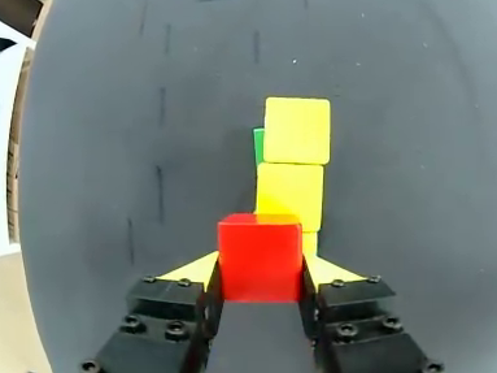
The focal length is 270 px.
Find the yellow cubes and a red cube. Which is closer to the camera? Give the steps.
Yellow cubes: at (295, 129), depth ≈ 12.5 cm
Red cube: at (261, 257), depth ≈ 9.8 cm
Compare the depths: 9.8 < 12.5
Closer to the camera: red cube
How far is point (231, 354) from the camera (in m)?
0.198
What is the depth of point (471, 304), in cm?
18.0
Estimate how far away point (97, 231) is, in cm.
22.0
